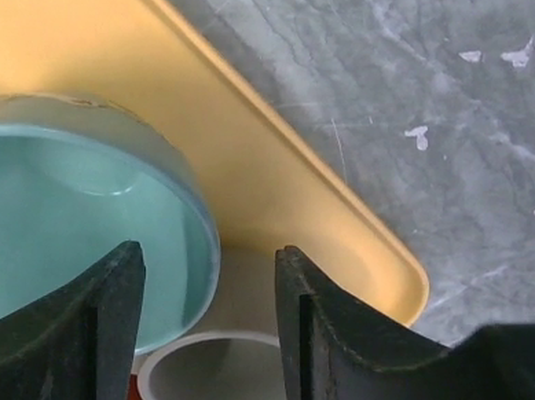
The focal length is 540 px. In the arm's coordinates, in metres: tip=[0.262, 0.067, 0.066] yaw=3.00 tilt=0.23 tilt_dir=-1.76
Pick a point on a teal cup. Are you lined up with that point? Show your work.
Teal cup: at (6, 194)
Going straight down, the gripper lands at: (217, 248)
Gap right in the picture ≈ -0.072 m
Gap up in the picture ≈ -0.008 m, ignoring height (the point only appears above the landing spot because of the viewpoint)
Picture right, in the arm's axes = (cos(yaw), sin(yaw)) = (cos(3.00), sin(3.00)) = (-0.990, 0.141)
Picture up, in the arm's axes = (-sin(yaw), cos(yaw)) = (-0.141, -0.990)
Move = gap right · picture right + gap up · picture up = -0.072 · (-0.990, 0.141) + (-0.008) · (-0.141, -0.990) = (0.072, -0.002) m
Target = tip + move = (0.262, 0.067) + (0.072, -0.002) = (0.334, 0.065) m
Length of the move = √(0.072² + (-0.002)²) = 0.072 m
Lined up (within 0.02 m)? 0.072 ≥ 0.02, so no
